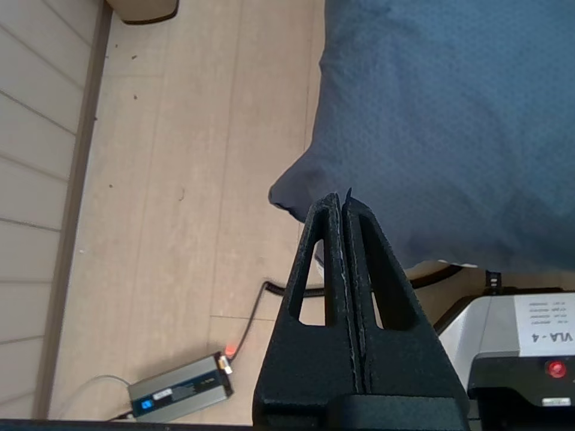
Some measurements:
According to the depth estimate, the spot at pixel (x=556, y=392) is 0.588 meters from the camera.
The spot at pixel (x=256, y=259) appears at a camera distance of 1.057 meters.
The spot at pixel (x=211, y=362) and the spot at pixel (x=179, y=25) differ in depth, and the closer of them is the spot at pixel (x=211, y=362).
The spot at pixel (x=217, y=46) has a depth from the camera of 1.191 meters.
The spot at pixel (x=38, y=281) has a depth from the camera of 1.065 meters.
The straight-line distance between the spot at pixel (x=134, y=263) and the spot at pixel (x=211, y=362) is 0.363 meters.
